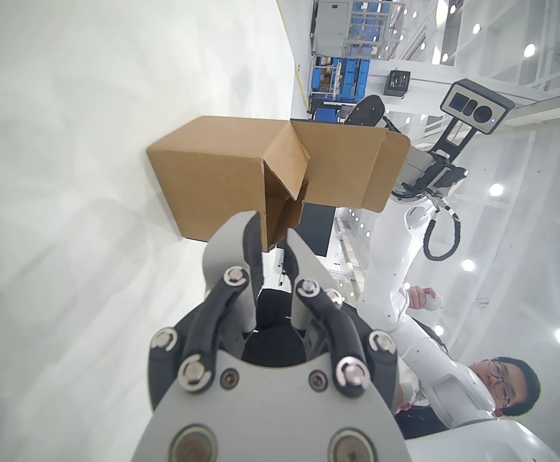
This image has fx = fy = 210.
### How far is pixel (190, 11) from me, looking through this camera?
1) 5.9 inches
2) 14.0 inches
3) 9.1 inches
1) 5.9 inches

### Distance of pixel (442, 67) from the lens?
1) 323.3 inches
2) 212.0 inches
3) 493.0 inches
2) 212.0 inches

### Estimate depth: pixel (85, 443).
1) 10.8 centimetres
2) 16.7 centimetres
1) 10.8 centimetres

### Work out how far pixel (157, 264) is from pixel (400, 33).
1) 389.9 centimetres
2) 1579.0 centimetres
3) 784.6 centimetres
3) 784.6 centimetres

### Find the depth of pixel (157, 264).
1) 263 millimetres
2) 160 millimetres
2) 160 millimetres

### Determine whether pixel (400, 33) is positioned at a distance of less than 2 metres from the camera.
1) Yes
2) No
2) No

